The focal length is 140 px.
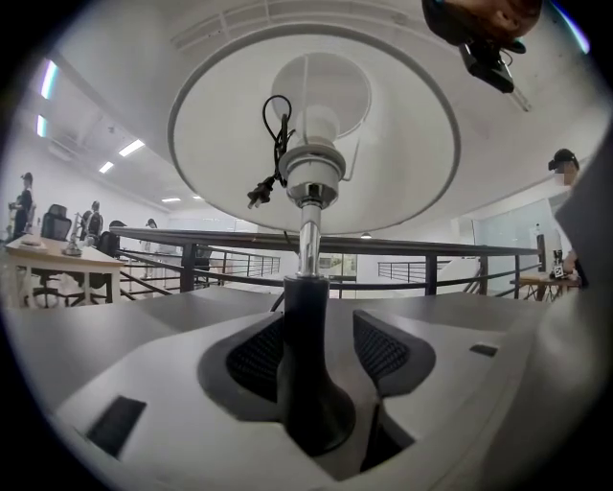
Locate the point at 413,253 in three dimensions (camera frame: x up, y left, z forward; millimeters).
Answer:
(-52, -546, 677)

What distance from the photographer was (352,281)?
5886mm

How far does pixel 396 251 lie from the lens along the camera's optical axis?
2.238 ft

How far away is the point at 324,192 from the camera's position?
0.375ft

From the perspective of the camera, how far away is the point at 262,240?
69.2 centimetres

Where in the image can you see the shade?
[384,152]

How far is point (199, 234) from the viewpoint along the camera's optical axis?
68.8cm

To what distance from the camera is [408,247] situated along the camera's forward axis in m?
0.67

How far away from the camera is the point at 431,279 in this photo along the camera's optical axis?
652 mm

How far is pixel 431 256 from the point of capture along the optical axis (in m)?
0.67
